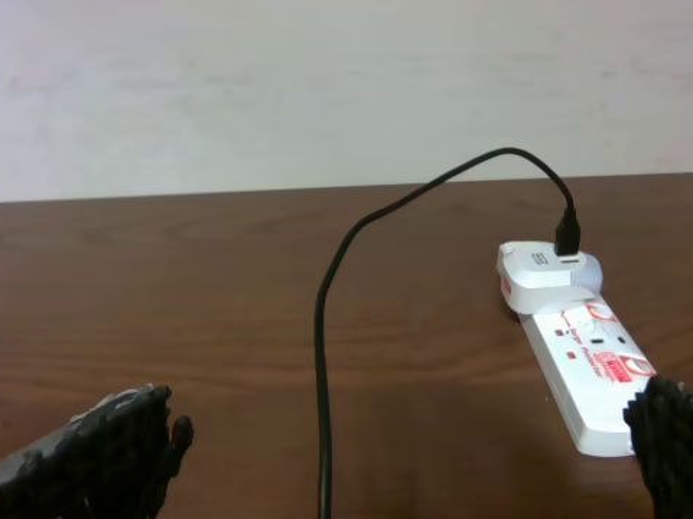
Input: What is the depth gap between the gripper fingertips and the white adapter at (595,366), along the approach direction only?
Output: Around 0.171 m.
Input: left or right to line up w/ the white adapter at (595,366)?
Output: Right.
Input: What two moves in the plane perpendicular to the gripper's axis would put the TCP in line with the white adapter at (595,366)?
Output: 0.129 m right, 0.116 m down.
